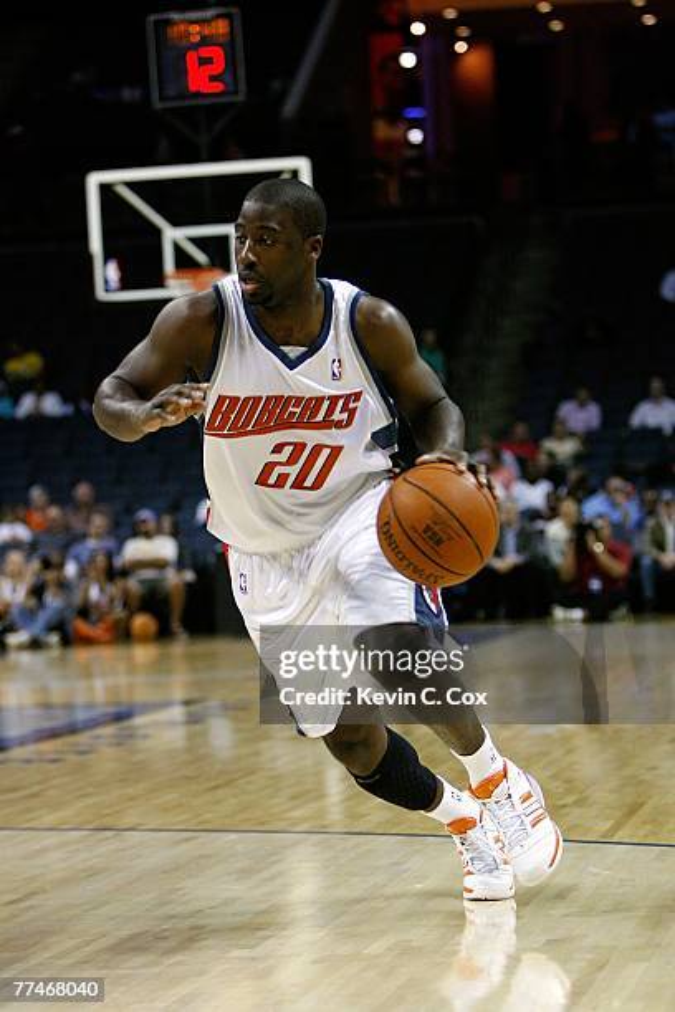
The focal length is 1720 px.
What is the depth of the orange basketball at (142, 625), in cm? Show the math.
Edges: (144, 611), (144, 643)
True span ≈ 28.7 cm
Apparent span = 643 - 611 = 32 px
Distance = focal length * true span / apparent span = 1720 * 28.7 / 32 = 1542.6 cm
